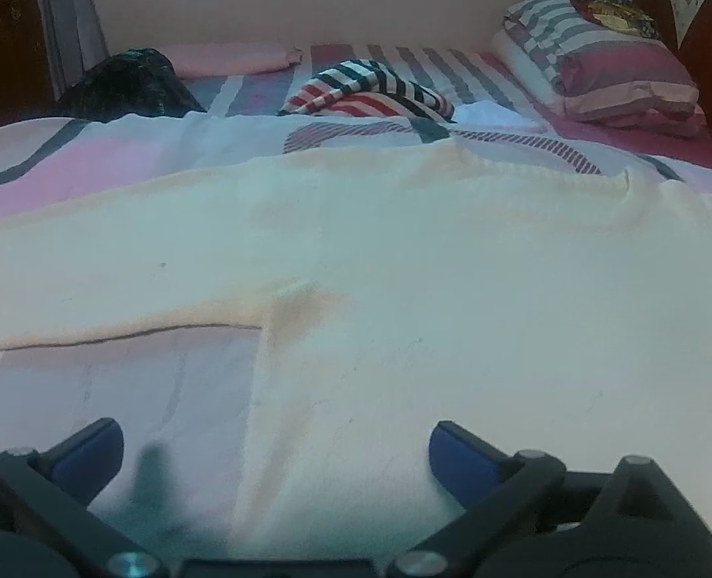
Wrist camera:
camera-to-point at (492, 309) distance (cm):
22.8
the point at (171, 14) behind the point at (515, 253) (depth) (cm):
125.9
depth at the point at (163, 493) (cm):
14.8
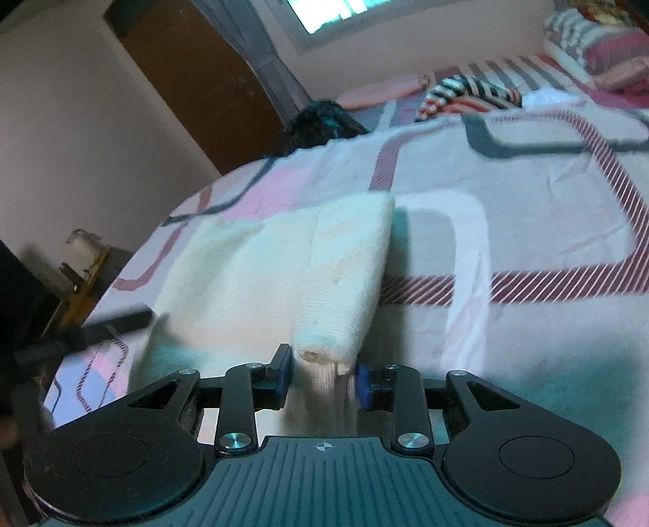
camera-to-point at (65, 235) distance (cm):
142.4
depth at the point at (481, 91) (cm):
54.8
